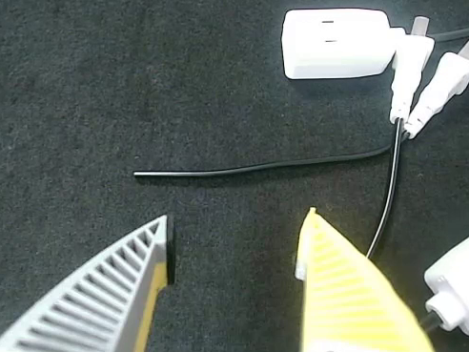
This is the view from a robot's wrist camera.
Q: Could you tell me whether the white adapter @ <342, 42> would fit into a gap 0.016 metres wide?
1: Yes 2: No
A: 2: No
Q: What is the longest measurement of the white adapter @ <342, 42>?
1: 0.032 metres 2: 0.052 metres 3: 0.019 metres
A: 2: 0.052 metres
Q: I want to know how far the white adapter @ <342, 42> is from the camera.
1: 0.200 metres 2: 0.122 metres 3: 0.330 metres 4: 0.542 metres
A: 1: 0.200 metres
Q: Compute the norm of the vector from the white adapter @ <342, 42> to the black cloth @ <73, 59>.
1: 0.269 metres 2: 0.136 metres 3: 0.529 metres
A: 2: 0.136 metres
